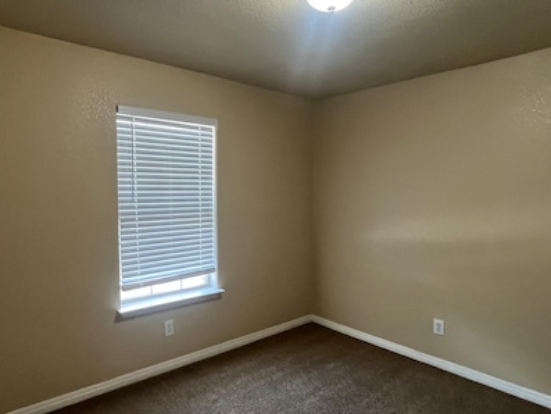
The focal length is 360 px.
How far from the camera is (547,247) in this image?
2686 millimetres

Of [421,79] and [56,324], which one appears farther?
[421,79]

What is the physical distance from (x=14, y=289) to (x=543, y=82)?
361cm

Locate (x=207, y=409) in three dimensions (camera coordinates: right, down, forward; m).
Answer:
(-0.46, 1.32, 2.27)

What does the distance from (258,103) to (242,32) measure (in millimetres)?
1200

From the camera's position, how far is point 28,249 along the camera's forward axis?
78.2 inches

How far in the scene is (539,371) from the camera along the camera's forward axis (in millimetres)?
2712

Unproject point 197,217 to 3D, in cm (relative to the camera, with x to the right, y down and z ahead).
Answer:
(-68, 9, 293)

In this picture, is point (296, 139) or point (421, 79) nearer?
point (421, 79)

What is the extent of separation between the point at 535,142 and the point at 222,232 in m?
2.29

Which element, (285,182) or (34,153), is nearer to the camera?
(34,153)

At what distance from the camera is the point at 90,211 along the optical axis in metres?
2.26

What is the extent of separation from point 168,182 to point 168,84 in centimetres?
75

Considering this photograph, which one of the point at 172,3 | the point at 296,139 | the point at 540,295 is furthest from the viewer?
the point at 296,139

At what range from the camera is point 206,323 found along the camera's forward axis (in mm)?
2971

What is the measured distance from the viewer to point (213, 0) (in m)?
1.79

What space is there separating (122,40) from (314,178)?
2.36 meters

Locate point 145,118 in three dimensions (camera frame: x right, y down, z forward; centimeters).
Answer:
(-99, -65, 255)

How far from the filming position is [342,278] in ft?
12.4

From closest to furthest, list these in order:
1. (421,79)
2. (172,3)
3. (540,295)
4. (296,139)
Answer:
(172,3) → (540,295) → (421,79) → (296,139)

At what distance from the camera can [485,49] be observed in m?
2.63

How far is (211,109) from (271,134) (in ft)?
2.38

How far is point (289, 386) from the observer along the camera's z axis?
2628mm
